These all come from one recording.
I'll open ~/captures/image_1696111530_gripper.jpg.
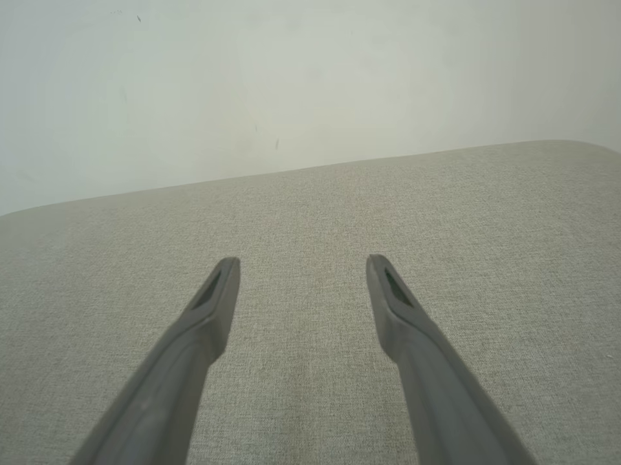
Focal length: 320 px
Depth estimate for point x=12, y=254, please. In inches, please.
14.8 inches
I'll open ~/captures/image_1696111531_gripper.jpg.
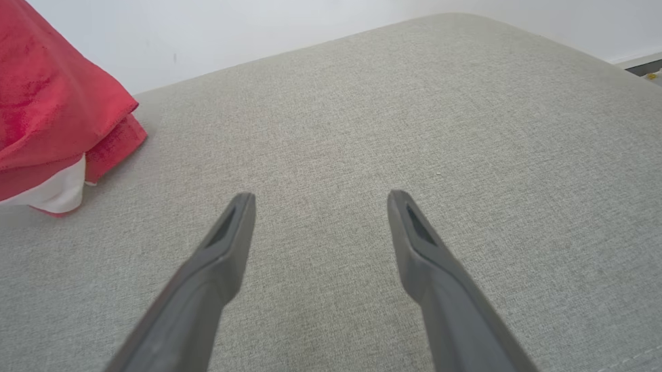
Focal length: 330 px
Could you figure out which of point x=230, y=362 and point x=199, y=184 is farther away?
Point x=199, y=184
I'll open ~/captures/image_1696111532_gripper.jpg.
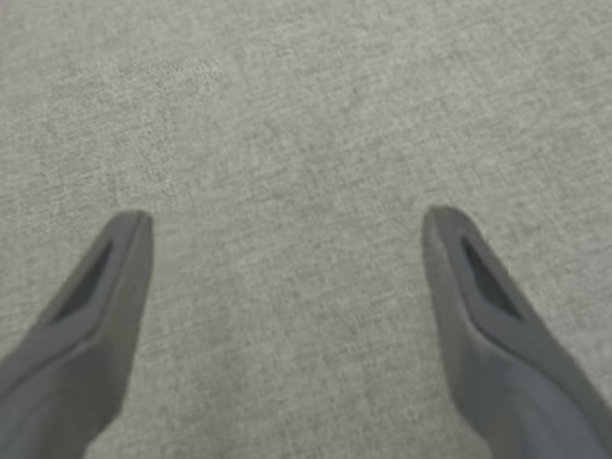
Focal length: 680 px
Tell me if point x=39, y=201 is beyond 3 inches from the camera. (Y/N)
Y
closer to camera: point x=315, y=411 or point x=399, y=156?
Point x=315, y=411
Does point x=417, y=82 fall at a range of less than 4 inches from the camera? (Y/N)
N
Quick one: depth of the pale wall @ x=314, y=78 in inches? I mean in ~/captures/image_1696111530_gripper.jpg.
22.7 inches
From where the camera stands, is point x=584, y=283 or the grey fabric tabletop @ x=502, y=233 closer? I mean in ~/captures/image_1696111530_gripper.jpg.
Point x=584, y=283
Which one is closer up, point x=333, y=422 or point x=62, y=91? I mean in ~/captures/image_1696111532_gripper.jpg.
Point x=333, y=422
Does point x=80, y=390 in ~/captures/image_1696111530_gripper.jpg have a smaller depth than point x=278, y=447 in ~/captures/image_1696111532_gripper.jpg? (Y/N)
N
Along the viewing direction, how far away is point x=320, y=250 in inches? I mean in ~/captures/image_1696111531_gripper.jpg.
7.7 inches
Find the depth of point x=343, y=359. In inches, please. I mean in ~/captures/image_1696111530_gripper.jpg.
7.5 inches
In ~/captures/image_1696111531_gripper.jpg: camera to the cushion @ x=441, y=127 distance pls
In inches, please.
9.9 inches
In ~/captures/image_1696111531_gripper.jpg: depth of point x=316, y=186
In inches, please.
9.0 inches
